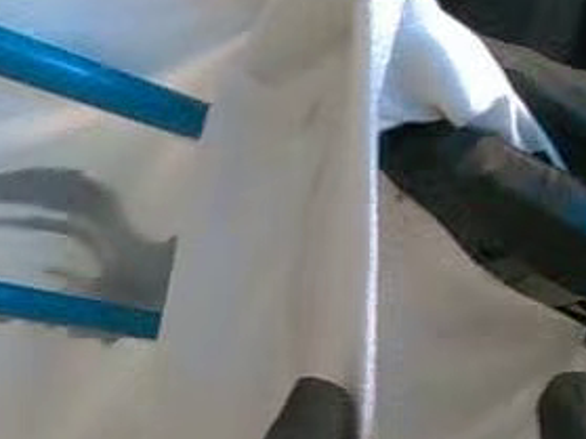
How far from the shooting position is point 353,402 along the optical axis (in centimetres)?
9.6

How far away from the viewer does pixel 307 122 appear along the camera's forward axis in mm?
146

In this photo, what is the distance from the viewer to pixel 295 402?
0.091 metres

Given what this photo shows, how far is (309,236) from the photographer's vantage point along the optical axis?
13.4 cm

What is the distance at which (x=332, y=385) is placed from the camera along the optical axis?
0.095 metres
